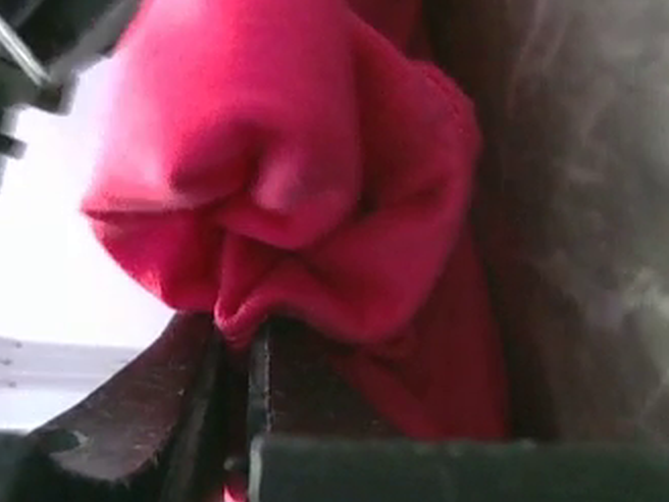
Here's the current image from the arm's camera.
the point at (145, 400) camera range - 9 centimetres
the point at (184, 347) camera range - 10 centimetres
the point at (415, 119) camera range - 12 centimetres
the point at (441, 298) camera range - 14 centimetres
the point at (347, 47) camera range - 11 centimetres
